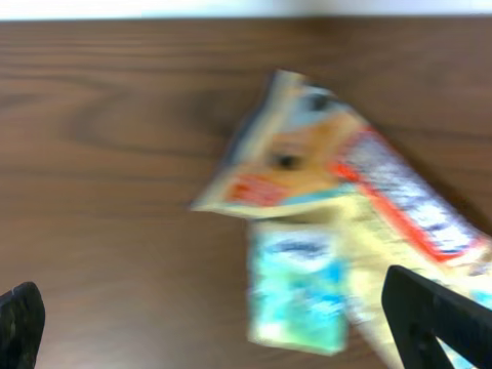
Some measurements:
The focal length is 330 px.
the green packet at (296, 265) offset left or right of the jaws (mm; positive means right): +66
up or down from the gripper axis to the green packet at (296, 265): down
